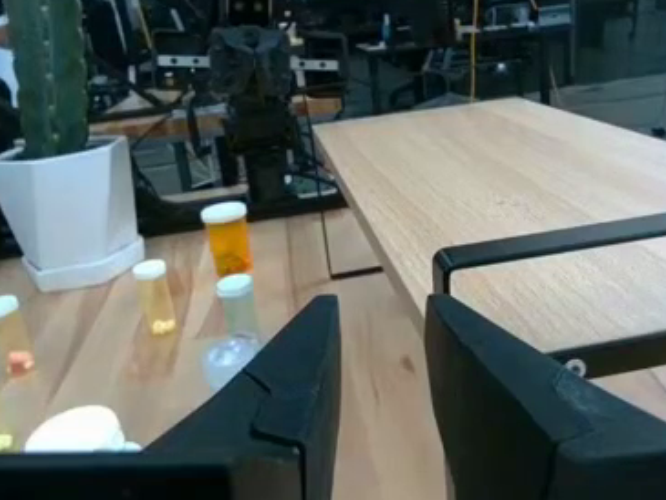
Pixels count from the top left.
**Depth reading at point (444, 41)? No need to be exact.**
476 centimetres

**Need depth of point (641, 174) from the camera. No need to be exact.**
28 centimetres

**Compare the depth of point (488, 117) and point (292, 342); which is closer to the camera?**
Point (292, 342)

